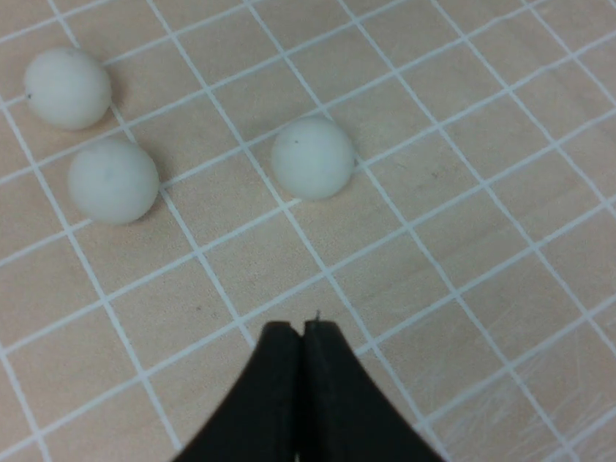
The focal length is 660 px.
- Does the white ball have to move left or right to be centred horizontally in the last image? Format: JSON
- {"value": "right"}
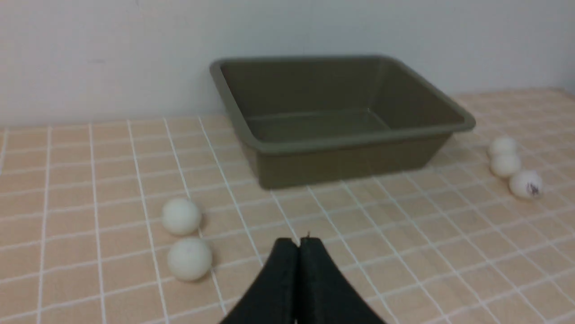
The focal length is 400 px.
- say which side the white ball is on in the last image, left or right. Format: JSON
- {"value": "left"}
